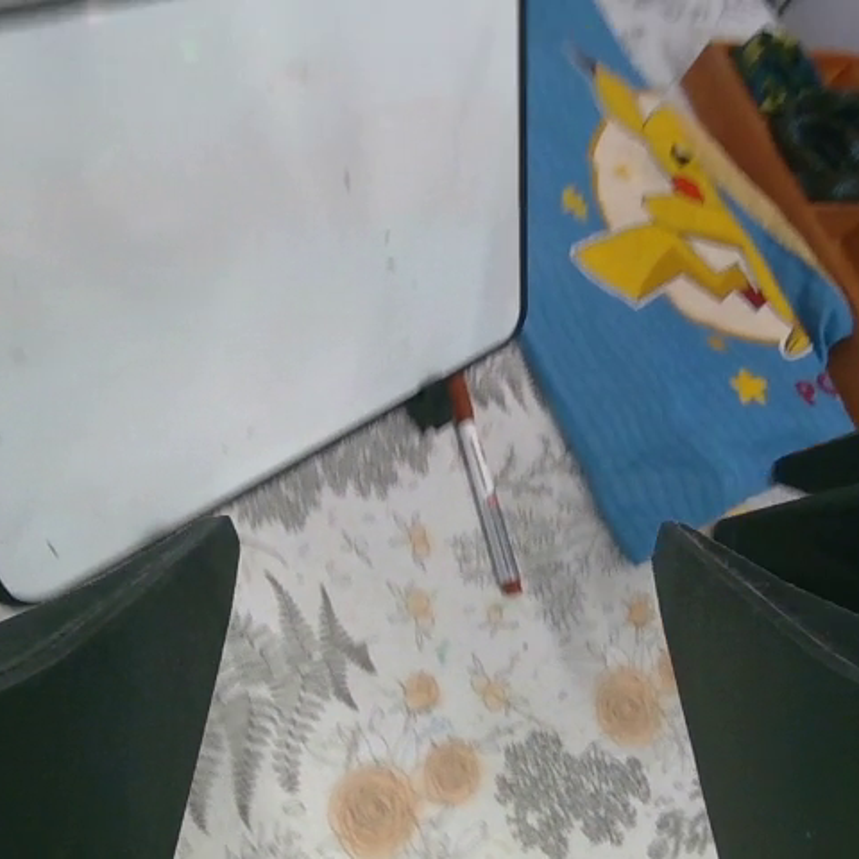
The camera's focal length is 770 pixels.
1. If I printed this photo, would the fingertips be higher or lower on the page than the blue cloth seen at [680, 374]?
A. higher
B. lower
B. lower
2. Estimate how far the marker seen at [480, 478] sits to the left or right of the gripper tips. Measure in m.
Right 0.013 m.
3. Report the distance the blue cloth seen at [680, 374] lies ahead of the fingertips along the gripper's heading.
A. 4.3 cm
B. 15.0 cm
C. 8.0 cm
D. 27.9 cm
D. 27.9 cm
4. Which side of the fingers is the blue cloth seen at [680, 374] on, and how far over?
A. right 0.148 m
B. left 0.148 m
A. right 0.148 m
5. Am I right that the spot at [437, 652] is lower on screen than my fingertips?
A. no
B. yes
B. yes
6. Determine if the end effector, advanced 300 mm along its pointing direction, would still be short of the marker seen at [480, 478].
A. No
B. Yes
A. No
